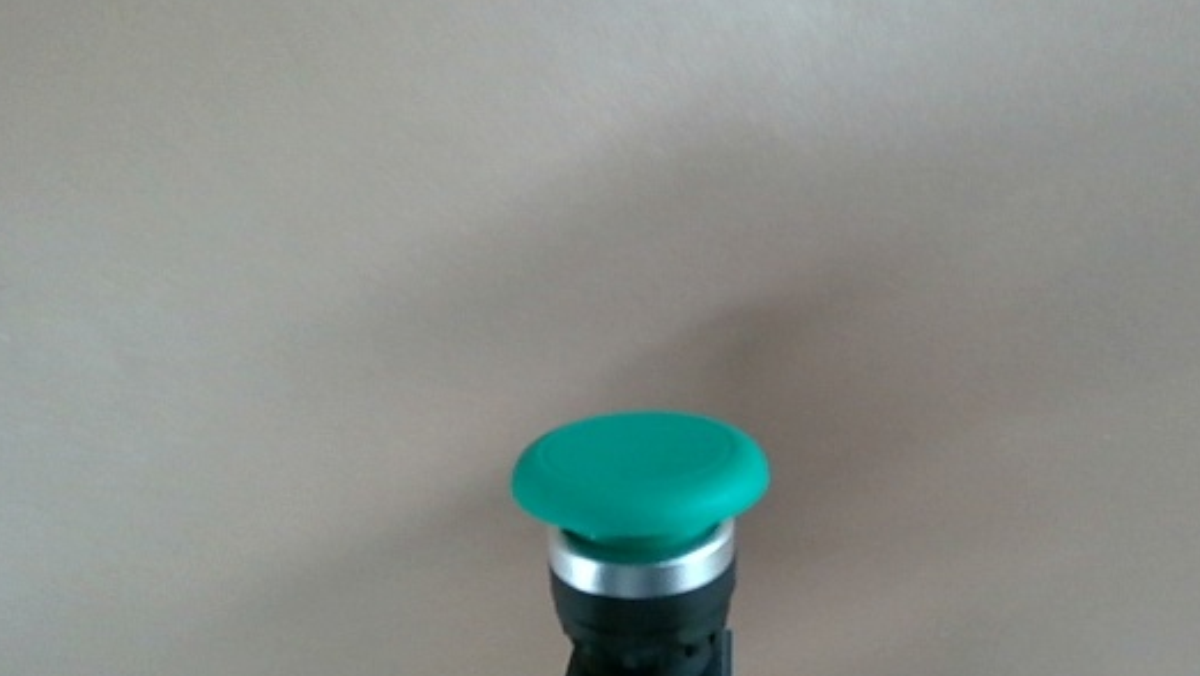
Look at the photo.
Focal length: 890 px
Q: Teleop here, how wide is the small green-capped push-button near column 637, row 484 so I can set the jaws? [mm] Roughly is fine.
A: 38 millimeters
Q: Give me the range from the camera to the small green-capped push-button near column 637, row 484. [mm] Roughly is fine.
A: 128 millimeters
